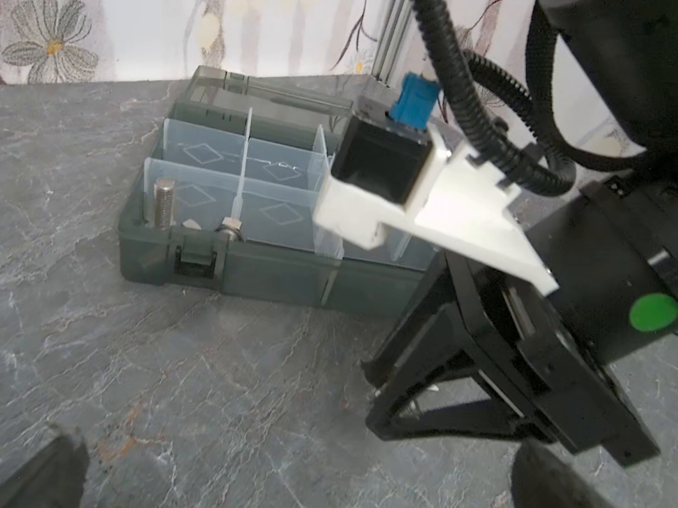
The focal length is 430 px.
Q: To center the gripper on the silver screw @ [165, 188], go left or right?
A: left
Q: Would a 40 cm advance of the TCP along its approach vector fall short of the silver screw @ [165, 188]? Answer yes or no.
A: no
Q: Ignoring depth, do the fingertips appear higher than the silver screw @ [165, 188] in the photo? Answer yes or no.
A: no
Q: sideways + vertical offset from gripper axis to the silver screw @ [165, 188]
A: 8.9 cm to the left and 3.4 cm down
